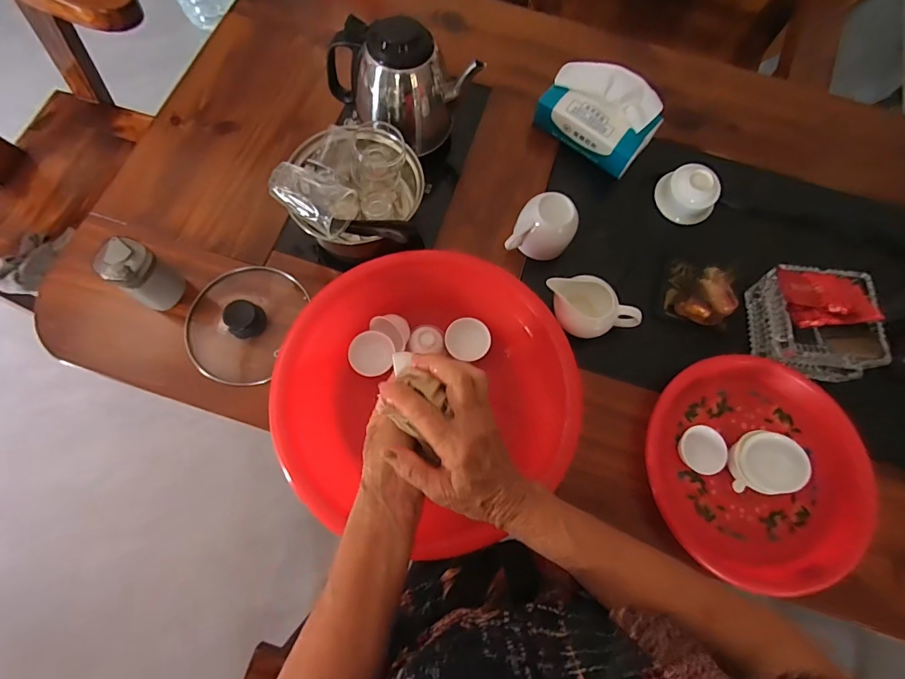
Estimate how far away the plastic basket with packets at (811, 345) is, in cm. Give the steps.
Opposite edges: (747, 323), (883, 323)
Physical size ~ 17.1 cm
Size in the image = 883 - 747 = 136 px
Focal length ~ 440 px
Distance from the camera = focal length * physical size / size in the image = 440 * 17.1 / 136 = 55.3 cm
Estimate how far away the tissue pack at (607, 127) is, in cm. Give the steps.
Opposite edges: (554, 78), (649, 142)
Physical size ~ 16.1 cm
Size in the image = sqrt((649 - 554)**2 + (142 - 78)**2) = 115 px
Distance from the camera = focal length * physical size / size in the image = 440 * 16.1 / 115 = 61.6 cm
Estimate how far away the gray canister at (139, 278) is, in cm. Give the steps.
Opposite edges: (101, 247), (182, 298)
Physical size ~ 11.2 cm
Size in the image = sqrt((182 - 101)**2 + (298 - 247)**2) = 96 px
Distance from the camera = focal length * physical size / size in the image = 440 * 11.2 / 96 = 51.3 cm
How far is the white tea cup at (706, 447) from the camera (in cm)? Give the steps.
Opposite edges: (677, 450), (728, 450)
Physical size ~ 5.8 cm
Size in the image = 728 - 677 = 51 px
Distance from the camera = focal length * physical size / size in the image = 440 * 5.8 / 51 = 50.0 cm
